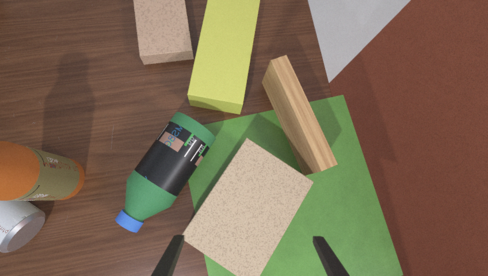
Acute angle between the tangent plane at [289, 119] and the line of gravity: 0°
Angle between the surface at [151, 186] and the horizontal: 7°
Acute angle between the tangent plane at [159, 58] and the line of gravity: 0°
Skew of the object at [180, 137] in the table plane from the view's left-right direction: 58°
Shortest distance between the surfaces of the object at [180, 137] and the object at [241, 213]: 3.1 centimeters
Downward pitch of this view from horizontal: 77°
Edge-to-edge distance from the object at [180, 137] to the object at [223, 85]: 2.6 centimeters
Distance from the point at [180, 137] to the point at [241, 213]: 11.3 centimeters
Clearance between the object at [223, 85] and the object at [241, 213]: 4.6 centimeters
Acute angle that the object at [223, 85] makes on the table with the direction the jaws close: 82°
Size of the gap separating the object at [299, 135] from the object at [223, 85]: 2.4 centimeters
